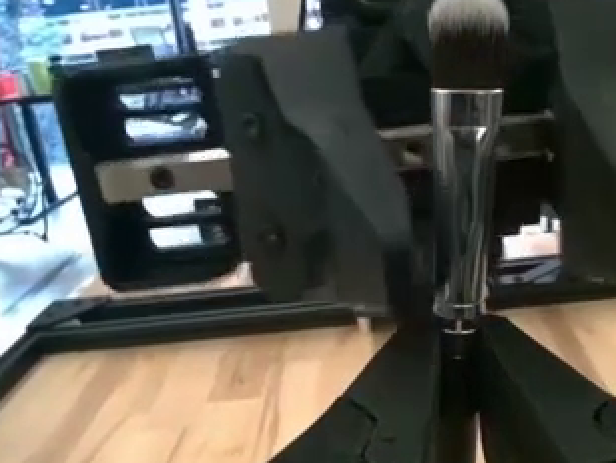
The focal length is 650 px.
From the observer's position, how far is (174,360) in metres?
0.600

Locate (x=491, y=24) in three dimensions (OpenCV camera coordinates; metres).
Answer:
(0.025, -0.029, 0.087)

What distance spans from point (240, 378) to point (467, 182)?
48.1 cm

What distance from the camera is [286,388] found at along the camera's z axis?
525 millimetres

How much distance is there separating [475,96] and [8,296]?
11.122ft

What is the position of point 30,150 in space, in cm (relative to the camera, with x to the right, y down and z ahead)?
(-160.7, -47.6, 406.2)

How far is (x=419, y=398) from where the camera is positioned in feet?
0.242

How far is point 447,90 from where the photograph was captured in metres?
0.091

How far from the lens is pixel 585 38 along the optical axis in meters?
0.130

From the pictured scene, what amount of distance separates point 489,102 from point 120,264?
0.116 meters

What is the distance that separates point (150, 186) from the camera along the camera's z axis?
16.0cm

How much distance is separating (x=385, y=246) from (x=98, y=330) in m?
0.592

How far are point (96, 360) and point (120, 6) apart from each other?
3767 mm

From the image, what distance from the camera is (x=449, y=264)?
98 mm

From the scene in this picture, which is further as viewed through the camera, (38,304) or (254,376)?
(38,304)

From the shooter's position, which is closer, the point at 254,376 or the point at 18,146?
the point at 254,376

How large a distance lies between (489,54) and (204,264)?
4.02 inches

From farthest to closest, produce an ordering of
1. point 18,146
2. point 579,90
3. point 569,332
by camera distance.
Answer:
point 18,146, point 569,332, point 579,90

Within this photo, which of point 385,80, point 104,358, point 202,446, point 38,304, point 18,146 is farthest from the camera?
point 18,146

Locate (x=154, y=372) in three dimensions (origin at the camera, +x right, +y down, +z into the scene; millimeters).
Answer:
(-130, 122, 583)

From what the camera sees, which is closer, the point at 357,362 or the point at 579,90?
the point at 579,90

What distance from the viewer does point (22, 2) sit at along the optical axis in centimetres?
405.8

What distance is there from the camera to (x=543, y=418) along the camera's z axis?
0.067m
